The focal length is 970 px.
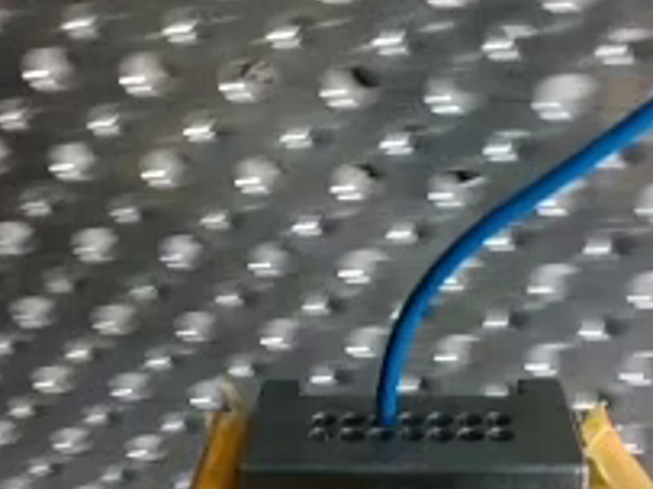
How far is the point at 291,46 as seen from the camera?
0.609 ft

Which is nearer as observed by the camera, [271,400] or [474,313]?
[271,400]

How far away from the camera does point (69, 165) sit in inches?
8.29

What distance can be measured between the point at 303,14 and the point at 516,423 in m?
0.096

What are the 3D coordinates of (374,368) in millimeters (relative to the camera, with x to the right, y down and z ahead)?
(11, 28, 220)

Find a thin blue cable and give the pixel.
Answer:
(619, 139)

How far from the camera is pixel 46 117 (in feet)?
0.676

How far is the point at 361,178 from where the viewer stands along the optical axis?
0.642ft

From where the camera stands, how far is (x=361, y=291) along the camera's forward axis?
210mm

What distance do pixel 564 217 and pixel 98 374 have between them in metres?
0.121

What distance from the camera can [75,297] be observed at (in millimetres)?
229

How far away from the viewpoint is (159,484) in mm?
256

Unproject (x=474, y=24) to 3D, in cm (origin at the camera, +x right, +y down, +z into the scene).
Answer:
(2.7, -3.9, 17.5)

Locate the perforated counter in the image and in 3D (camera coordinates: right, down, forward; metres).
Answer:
(30, 220), at (-0.065, -0.005, 0.221)

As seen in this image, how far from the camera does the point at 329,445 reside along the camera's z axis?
0.375 feet

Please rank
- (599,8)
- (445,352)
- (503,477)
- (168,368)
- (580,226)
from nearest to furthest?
(503,477) → (599,8) → (580,226) → (445,352) → (168,368)

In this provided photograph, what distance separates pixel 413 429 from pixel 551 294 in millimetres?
92

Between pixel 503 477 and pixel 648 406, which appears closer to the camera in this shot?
pixel 503 477

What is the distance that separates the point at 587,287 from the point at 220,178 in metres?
0.079
